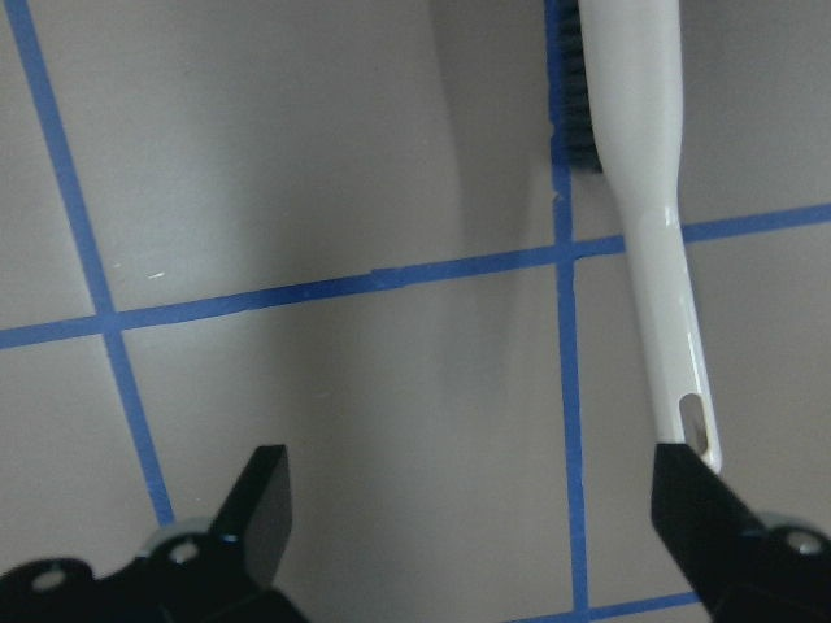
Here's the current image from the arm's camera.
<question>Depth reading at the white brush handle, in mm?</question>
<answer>236</answer>
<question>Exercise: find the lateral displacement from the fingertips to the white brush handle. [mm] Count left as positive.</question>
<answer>-66</answer>
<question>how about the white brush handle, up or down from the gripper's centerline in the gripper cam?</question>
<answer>up</answer>
